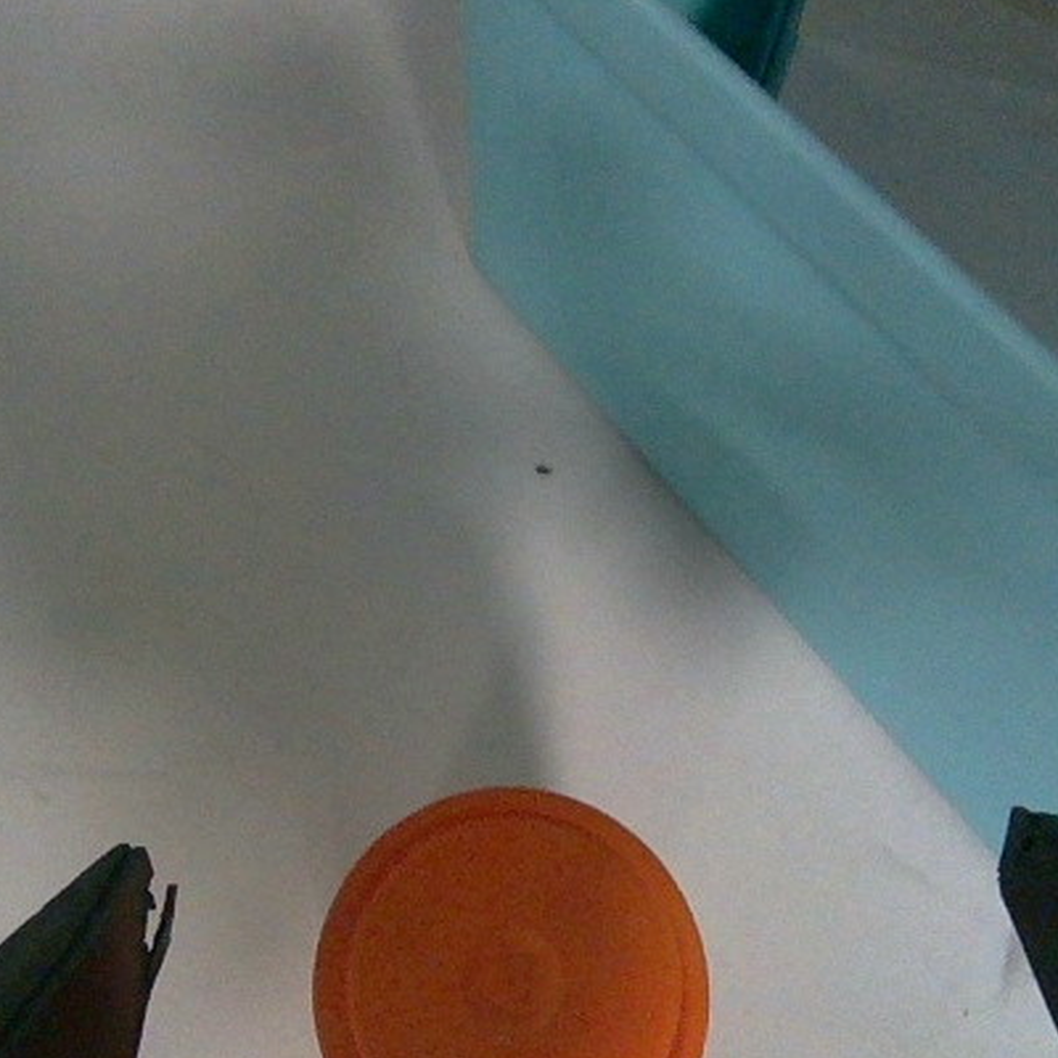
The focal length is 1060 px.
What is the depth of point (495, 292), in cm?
25.5
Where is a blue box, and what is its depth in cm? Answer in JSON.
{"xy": [874, 498], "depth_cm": 17.6}
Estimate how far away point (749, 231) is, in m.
0.162
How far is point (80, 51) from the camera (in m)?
0.277
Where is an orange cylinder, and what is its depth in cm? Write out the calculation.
Pixel: (514, 987)
Edge pixels: (313, 997), (707, 997)
Span in pixels = 707 - 313 = 394 px
True span ~ 4.4 cm
Depth = focal length * true span / span in pixels = 1060 * 4.4 / 394 = 11.8 cm
